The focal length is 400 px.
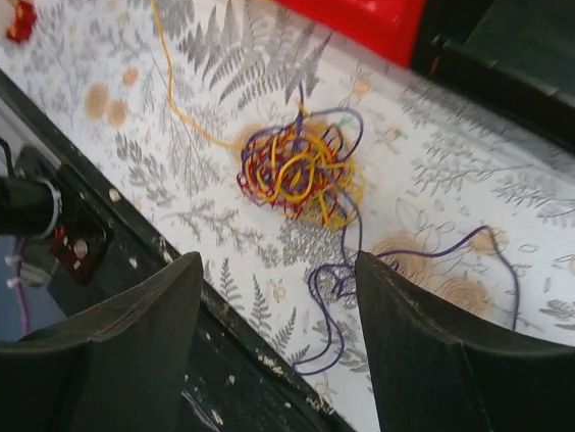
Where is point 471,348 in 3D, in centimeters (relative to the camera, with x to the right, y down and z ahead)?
(2.9, 2.1, 6.3)

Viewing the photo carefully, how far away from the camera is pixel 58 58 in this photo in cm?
46.3

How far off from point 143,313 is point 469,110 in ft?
0.763

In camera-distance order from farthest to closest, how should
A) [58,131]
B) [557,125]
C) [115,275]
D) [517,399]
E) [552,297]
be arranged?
[58,131], [115,275], [552,297], [557,125], [517,399]

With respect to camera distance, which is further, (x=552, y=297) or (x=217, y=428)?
(x=217, y=428)

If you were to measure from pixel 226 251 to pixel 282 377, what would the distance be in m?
0.107

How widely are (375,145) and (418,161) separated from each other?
3.1cm

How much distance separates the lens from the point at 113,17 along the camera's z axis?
0.418 meters

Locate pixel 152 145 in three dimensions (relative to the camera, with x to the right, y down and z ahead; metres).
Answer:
(-0.129, -0.067, 0.378)

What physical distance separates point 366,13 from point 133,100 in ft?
0.843

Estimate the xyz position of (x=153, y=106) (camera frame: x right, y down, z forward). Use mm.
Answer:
(-129, -105, 381)

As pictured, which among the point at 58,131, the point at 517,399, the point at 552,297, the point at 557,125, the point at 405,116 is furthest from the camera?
the point at 58,131

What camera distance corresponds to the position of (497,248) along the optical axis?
0.778 feet

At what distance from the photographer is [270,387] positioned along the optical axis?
1.009ft

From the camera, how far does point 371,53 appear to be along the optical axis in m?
0.280

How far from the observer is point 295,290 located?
29.8cm

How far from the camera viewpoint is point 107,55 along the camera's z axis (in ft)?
1.375

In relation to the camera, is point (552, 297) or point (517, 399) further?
point (552, 297)

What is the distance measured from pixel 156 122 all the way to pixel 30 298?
27.0 cm

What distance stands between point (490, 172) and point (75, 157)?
0.411m

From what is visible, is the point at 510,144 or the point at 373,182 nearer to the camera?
the point at 510,144

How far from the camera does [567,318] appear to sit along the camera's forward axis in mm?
219

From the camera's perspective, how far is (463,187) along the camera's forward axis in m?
0.248
